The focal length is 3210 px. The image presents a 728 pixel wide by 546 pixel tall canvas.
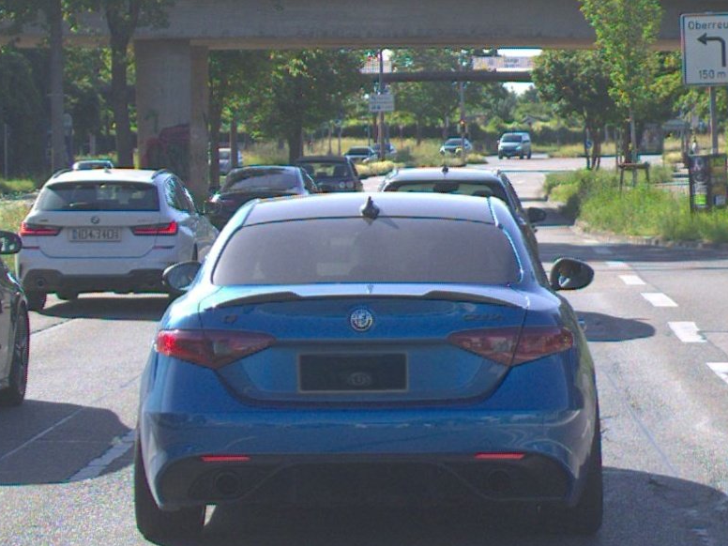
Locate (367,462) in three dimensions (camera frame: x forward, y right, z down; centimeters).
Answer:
(1181, 1, 69)

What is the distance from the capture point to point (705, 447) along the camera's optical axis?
17896mm

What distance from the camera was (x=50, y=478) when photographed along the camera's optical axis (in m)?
16.2

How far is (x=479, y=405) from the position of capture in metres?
11.9

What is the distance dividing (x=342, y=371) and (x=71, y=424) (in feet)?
26.1

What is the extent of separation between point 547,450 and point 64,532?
2912 millimetres

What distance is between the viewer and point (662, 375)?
78.3 ft

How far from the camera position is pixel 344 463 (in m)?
11.8

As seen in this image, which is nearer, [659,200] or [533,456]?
[533,456]

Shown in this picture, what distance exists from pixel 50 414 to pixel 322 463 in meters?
8.67

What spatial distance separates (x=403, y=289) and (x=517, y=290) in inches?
18.6

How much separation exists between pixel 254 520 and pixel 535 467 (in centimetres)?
108

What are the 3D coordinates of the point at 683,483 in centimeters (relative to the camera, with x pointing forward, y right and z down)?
(1596, 159, 104)

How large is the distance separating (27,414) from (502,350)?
8161mm

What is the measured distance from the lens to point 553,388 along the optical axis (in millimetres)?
11913

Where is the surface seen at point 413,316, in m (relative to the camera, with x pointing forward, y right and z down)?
(11.89, 0.18, 0.16)

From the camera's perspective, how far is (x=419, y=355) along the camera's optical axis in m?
11.9

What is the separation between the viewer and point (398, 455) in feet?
38.7

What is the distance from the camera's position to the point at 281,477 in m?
11.8
